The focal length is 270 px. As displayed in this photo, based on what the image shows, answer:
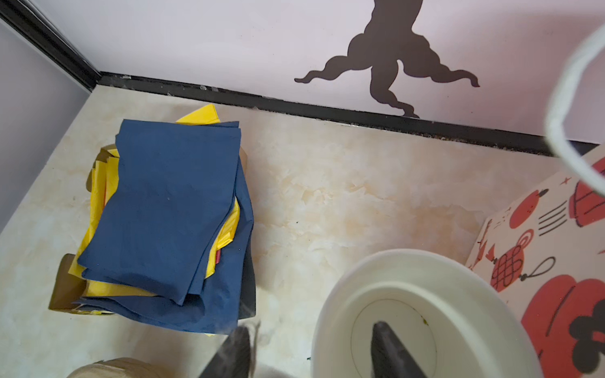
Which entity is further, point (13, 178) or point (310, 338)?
point (13, 178)

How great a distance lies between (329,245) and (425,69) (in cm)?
24.8

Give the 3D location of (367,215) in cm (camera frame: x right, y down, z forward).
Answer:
(8.5, 3.1, 35.4)

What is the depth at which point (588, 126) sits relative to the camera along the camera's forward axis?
1.124 ft

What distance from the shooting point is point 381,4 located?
0.978ft

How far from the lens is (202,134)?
0.353 metres

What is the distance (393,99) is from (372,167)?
4.16 inches

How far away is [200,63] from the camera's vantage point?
1.521 feet

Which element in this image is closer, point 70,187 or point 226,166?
point 226,166

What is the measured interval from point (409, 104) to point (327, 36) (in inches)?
5.95

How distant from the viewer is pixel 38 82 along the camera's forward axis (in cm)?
51.1

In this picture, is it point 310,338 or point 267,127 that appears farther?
point 267,127

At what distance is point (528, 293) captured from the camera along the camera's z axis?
6.38 inches

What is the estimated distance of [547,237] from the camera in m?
0.173

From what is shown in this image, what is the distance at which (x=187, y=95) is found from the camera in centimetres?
49.5

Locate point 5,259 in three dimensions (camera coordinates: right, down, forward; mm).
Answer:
(-458, 101, 433)

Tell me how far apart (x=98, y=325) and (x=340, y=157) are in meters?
0.384
